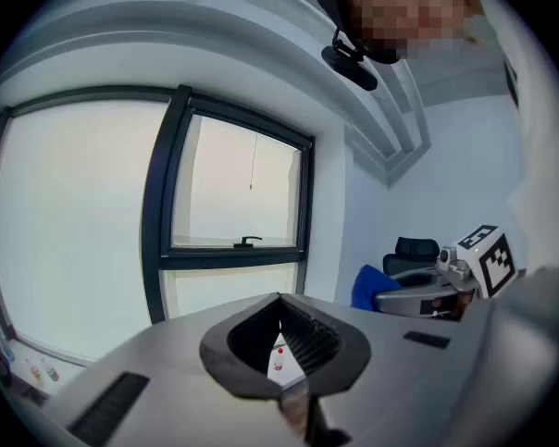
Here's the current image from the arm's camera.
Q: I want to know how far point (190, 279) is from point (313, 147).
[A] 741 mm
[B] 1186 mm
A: [B] 1186 mm
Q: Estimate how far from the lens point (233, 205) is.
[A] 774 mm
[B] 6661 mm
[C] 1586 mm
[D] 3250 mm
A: [A] 774 mm
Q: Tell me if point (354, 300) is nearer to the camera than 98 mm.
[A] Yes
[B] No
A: [B] No
